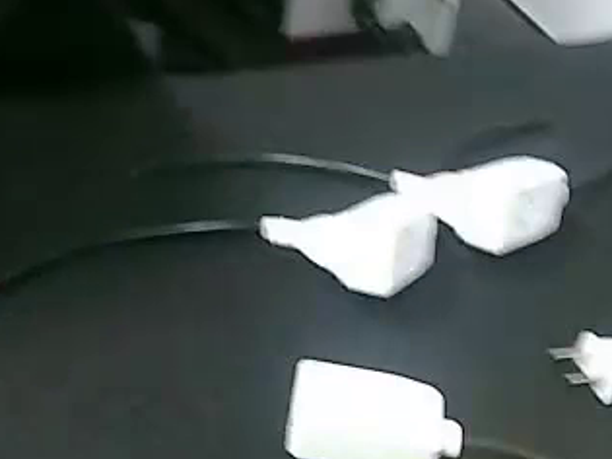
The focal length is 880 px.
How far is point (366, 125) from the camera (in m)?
0.438
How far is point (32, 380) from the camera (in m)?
0.323
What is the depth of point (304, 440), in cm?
29.4
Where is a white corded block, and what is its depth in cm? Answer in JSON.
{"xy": [356, 419], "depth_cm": 29.1}
